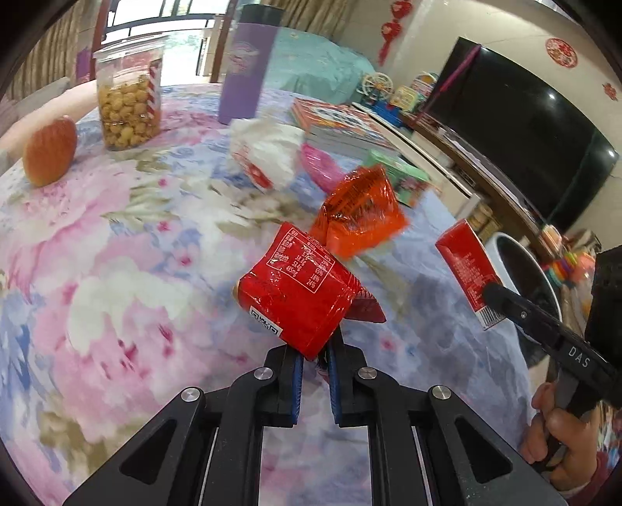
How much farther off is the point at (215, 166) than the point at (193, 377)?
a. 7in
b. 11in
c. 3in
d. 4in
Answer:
d.
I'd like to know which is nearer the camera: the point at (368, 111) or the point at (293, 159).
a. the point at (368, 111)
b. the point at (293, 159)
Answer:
b.
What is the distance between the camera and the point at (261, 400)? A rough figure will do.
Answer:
3in
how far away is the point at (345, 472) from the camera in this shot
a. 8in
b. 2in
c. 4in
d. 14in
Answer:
c.
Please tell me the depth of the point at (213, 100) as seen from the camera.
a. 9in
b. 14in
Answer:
b.
